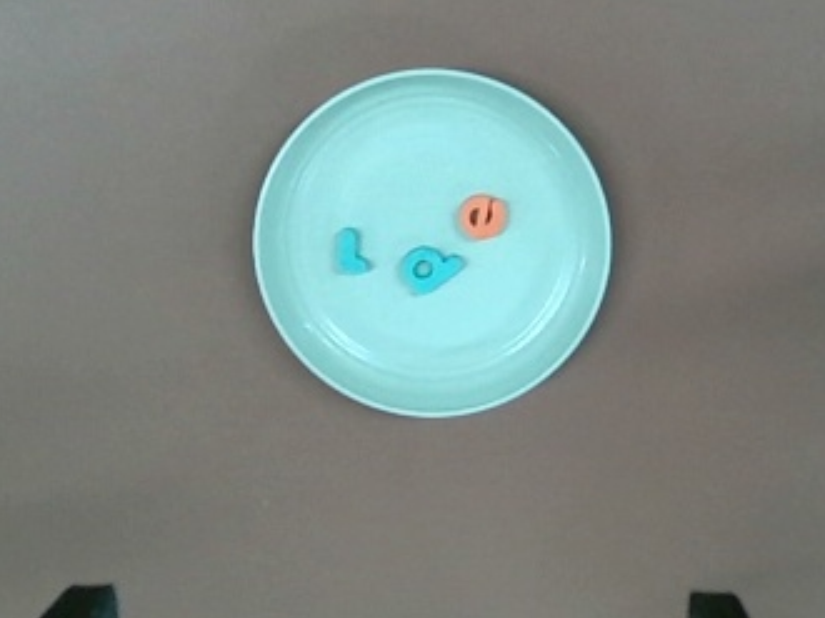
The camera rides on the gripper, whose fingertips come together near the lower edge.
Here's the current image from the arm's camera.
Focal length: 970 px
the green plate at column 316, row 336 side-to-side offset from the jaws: 79 mm left
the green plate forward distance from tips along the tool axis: 401 mm
